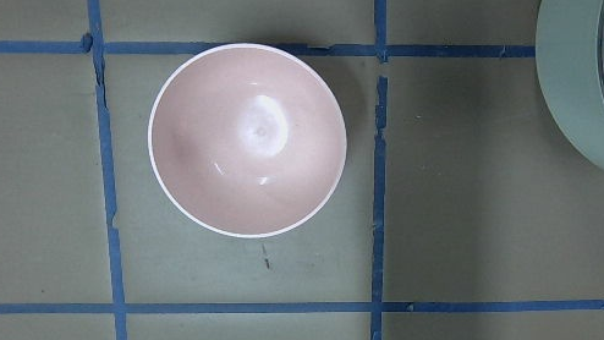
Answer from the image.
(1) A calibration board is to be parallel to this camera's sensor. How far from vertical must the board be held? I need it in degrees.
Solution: Around 77 deg.
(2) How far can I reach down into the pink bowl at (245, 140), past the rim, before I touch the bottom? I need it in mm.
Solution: Around 59 mm.
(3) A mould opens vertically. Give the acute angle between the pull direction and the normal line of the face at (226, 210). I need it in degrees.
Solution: Around 67 deg.
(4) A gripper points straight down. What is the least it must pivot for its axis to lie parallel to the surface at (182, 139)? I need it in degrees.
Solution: Around 22 deg.
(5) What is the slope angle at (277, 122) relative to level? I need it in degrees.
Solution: Around 3 deg.
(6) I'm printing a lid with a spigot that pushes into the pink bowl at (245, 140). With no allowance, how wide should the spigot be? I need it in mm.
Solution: Around 141 mm.
